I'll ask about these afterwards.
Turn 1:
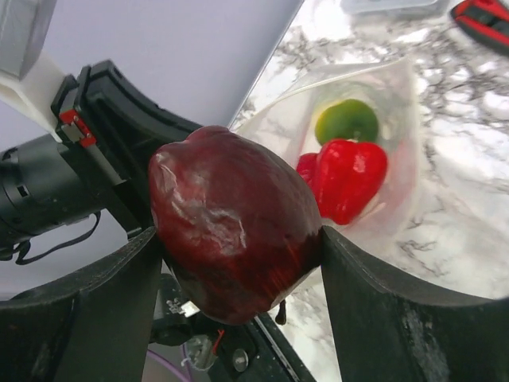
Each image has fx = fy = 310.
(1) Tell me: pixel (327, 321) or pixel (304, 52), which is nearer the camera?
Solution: Pixel (327, 321).
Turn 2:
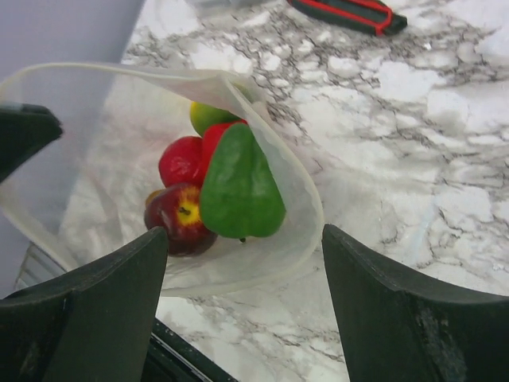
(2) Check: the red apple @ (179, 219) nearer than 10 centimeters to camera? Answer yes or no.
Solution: No.
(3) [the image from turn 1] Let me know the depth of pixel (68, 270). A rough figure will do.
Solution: 66 centimeters.
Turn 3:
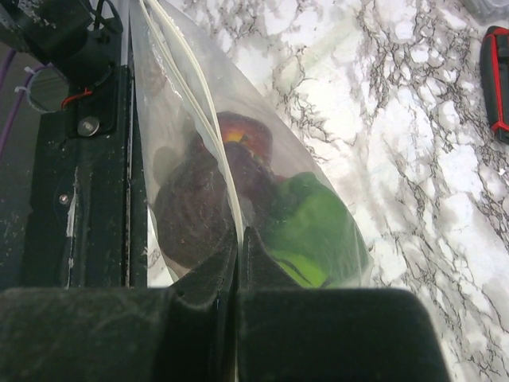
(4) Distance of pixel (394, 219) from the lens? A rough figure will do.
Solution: 33 centimeters.
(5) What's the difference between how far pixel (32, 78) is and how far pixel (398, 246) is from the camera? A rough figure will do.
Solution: 13 centimeters.
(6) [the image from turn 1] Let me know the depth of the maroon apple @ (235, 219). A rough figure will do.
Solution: 11 centimeters.
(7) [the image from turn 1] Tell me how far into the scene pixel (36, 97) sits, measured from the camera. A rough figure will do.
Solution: 15 centimeters.
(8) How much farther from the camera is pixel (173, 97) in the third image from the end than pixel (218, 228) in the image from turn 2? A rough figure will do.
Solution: 34 centimeters.
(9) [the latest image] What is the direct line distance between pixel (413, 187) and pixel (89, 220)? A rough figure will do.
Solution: 38 centimeters.
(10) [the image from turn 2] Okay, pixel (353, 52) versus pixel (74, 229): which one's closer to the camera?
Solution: Pixel (353, 52).
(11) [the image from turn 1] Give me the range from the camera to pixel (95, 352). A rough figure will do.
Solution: 8 centimeters.
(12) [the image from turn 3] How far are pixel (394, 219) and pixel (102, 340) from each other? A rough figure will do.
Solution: 34 centimeters.
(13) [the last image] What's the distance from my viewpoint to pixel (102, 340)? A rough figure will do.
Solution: 3 centimeters.
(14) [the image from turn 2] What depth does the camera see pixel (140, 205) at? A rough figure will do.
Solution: 45 centimeters.
